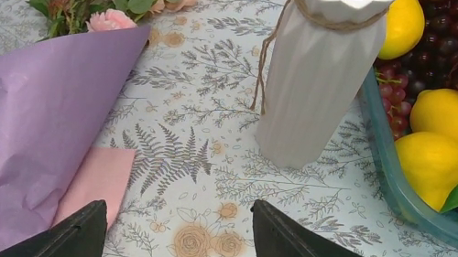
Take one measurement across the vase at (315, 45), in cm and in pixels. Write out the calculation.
True size ≈ 7.6 cm
Edge pixels: (277, 29), (368, 69)
Apparent size = sqrt((368 - 277)^2 + (69 - 29)^2) = 99 px
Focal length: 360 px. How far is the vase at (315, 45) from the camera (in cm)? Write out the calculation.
Depth = focal length * true size / apparent size = 360 * 7.6 / 99 = 27.6 cm
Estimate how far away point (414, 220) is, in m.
0.327
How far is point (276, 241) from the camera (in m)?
0.111
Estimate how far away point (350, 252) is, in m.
0.091
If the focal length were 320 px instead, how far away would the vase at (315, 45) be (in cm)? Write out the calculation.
Depth = focal length * true size / apparent size = 320 * 7.6 / 99 = 24.6 cm
